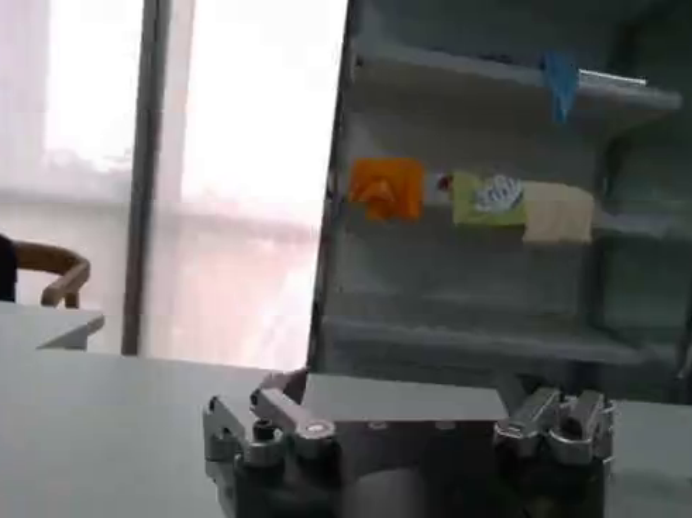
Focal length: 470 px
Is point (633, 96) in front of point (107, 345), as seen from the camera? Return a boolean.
True
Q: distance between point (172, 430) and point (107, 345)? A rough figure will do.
5ft
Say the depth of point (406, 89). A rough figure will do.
5ft
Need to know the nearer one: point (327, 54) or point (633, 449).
Point (633, 449)
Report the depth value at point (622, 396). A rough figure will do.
4ft
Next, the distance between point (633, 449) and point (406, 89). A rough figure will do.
4ft
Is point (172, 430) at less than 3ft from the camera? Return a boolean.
True
